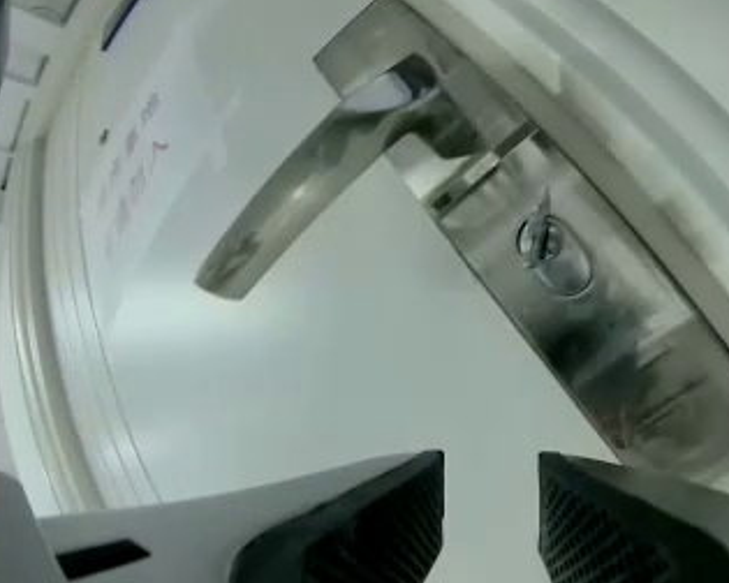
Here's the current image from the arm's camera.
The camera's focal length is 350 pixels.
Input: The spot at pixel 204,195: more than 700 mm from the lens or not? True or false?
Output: False
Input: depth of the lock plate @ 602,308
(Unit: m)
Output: The lock plate @ 602,308 sits about 0.117 m away.
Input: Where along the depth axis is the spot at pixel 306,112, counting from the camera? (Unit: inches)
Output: About 8.9 in from the camera.
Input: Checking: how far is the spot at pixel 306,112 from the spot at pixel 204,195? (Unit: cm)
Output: About 11.7 cm.
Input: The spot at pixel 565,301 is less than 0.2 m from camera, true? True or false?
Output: True
